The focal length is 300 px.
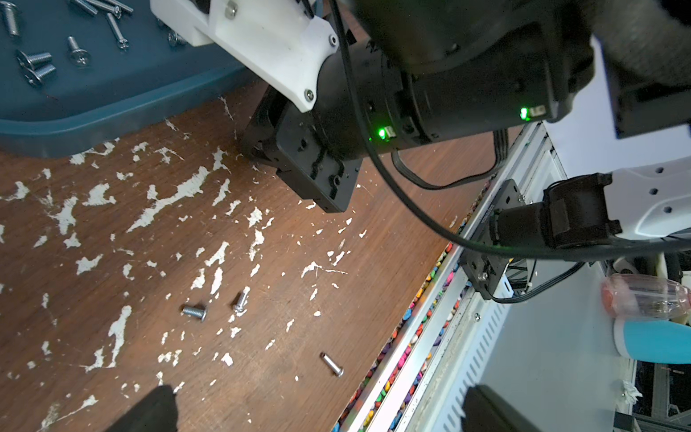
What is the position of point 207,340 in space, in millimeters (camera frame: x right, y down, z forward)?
(-98, 83, 201)

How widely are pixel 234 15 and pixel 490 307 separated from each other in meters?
0.421

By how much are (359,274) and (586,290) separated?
1.844 ft

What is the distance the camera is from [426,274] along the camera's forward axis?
1.173ft

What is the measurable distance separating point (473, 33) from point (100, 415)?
248mm

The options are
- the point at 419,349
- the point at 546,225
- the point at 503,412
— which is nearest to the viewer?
the point at 503,412

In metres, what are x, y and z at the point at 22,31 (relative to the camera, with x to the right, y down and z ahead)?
(-0.195, -0.104, 0.167)

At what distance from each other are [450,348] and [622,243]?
190 millimetres

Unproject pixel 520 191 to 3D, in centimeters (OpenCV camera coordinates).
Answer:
(27.8, -3.4, 51.7)

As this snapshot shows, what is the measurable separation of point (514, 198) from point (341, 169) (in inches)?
16.19

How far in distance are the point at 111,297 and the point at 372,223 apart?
231mm

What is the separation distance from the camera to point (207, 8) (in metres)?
0.132

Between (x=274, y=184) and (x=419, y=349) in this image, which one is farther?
(x=419, y=349)

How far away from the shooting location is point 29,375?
143 mm

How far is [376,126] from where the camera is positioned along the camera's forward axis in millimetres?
145

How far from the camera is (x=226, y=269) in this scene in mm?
218

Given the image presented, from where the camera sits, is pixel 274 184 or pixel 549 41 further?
pixel 274 184

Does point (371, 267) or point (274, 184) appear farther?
point (371, 267)

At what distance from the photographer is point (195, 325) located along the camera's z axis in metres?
0.198

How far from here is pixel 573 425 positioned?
499mm

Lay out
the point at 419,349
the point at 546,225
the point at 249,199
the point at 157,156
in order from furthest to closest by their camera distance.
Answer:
the point at 546,225 → the point at 419,349 → the point at 249,199 → the point at 157,156

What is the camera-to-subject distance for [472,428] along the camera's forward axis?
9.2 cm

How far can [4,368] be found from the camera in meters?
0.137
